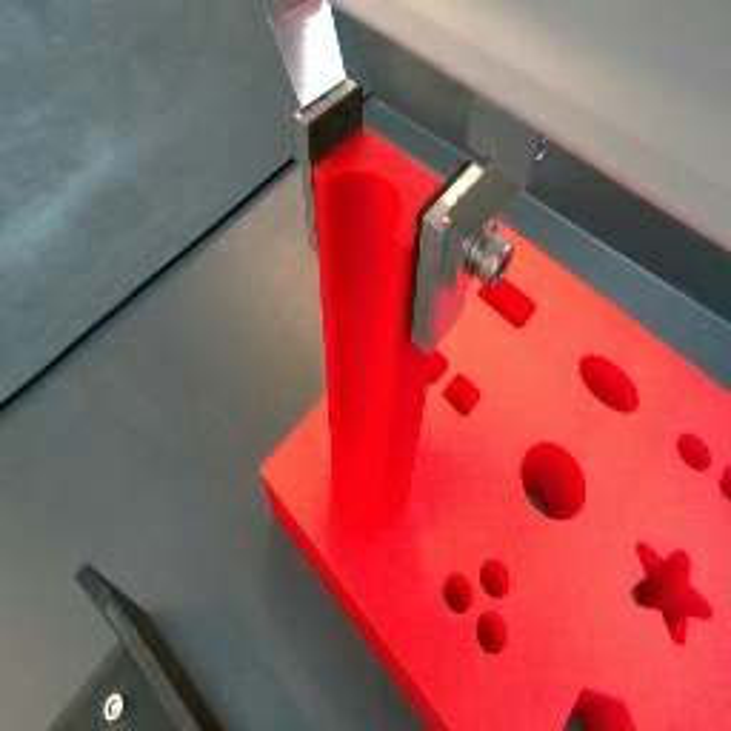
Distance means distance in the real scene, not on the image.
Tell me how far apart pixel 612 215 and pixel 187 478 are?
37.9 centimetres

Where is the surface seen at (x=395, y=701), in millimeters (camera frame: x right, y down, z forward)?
(21, 137, 241)

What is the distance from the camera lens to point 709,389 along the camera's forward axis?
0.892 feet

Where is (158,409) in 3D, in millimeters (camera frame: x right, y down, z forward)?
(-143, 24, 319)

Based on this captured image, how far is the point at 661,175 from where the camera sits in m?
0.066

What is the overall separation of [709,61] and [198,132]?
0.403 m

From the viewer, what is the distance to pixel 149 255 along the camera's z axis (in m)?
0.368

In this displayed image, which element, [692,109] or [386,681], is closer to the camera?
[692,109]

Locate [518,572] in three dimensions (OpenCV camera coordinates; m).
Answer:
(0.081, 0.079, 0.224)

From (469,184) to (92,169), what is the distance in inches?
13.69

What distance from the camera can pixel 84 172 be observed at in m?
0.347

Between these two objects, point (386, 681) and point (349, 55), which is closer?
point (386, 681)

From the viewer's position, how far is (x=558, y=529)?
23.4 cm

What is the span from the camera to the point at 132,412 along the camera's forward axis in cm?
31.8

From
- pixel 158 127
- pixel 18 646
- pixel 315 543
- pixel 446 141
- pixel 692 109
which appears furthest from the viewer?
pixel 446 141

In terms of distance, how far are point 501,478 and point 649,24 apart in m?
0.207

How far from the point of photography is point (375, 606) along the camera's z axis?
217 mm

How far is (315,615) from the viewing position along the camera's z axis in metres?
0.260

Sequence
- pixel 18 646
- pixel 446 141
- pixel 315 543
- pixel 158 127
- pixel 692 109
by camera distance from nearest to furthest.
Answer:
1. pixel 692 109
2. pixel 315 543
3. pixel 18 646
4. pixel 158 127
5. pixel 446 141

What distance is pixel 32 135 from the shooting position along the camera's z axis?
1.087 feet

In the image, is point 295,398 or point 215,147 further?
point 215,147

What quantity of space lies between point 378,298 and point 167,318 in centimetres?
27.0

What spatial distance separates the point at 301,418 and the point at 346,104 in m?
0.213
